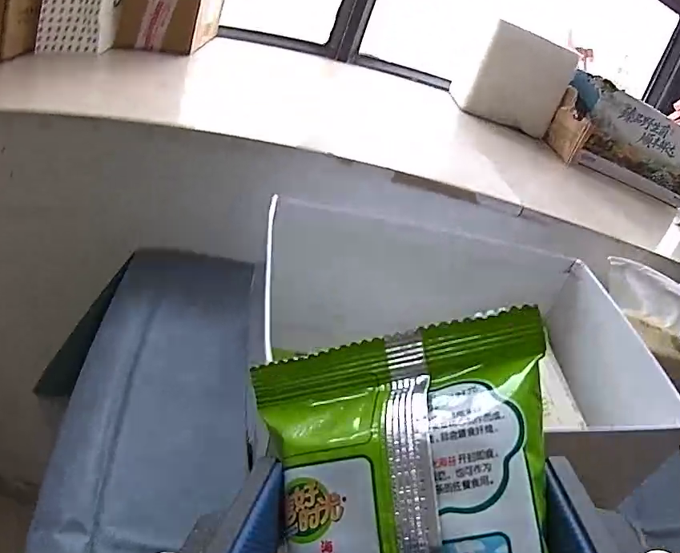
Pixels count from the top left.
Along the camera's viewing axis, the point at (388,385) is 114mm out.
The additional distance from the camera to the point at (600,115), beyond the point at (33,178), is 287mm.
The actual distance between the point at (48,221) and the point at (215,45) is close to 468mm.
